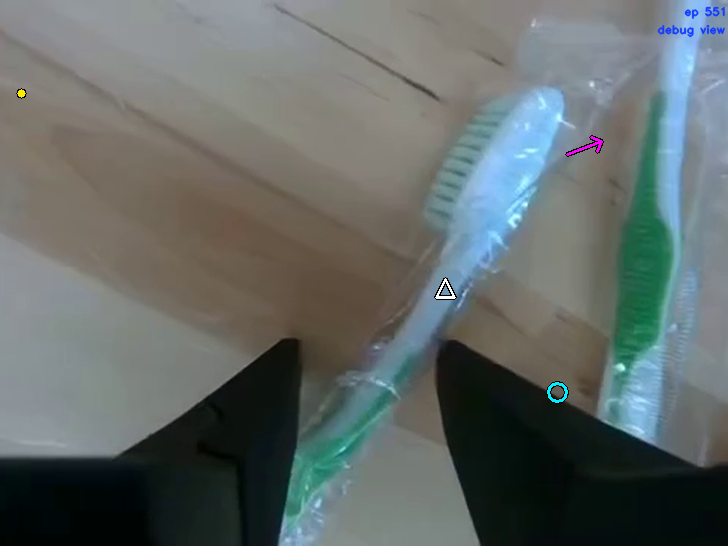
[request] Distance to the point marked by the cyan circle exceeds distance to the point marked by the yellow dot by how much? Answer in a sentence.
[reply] The distance from the camera to the point marked by the cyan circle exceeds that to the point marked by the yellow dot by 3.3 cm.
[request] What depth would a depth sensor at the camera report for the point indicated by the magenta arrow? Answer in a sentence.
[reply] The point indicated by the magenta arrow has a depth from the camera of 10.5 cm.
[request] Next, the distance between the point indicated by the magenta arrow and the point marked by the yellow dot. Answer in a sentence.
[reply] The distance separating the point indicated by the magenta arrow and the point marked by the yellow dot is roughly 11.4 cm.
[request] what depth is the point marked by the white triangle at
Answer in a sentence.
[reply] The range from the camera to the point marked by the white triangle is 10.9 cm.
